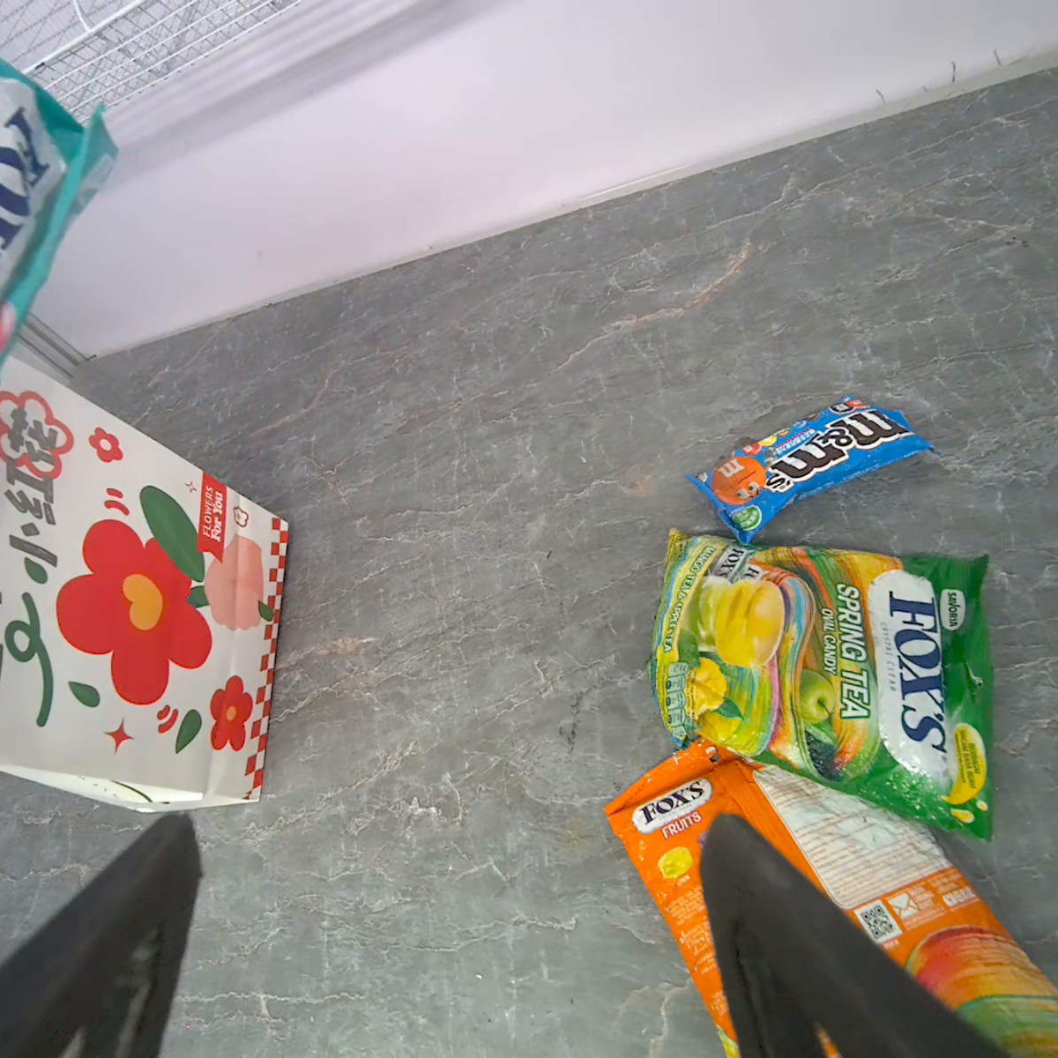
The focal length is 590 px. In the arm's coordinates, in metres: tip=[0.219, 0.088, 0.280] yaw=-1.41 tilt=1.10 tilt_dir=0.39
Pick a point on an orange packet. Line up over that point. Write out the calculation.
Orange packet: pixel (875, 880)
Where the gripper would land: (652, 896)
Offset right in the picture ≈ 0.093 m
Offset up in the picture ≈ 0.002 m
Picture right, in the arm's axes = (cos(yaw), sin(yaw)) = (cos(-1.41), sin(-1.41)) = (0.160, -0.987)
Picture up, in the arm's axes = (-sin(yaw), cos(yaw)) = (0.987, 0.160)
Move = offset right * picture right + offset up * picture up = 0.093 * (0.160, -0.987) + 0.002 * (0.987, 0.160) = (0.017, -0.091) m
Target = tip + move = (0.219, 0.088) + (0.017, -0.091) = (0.236, -0.003) m
Length of the move = sqrt(0.017^2 + (-0.091)^2) = 0.093 m
Lined up already (within 0.02 m)? 0.093 >= 0.02, so no
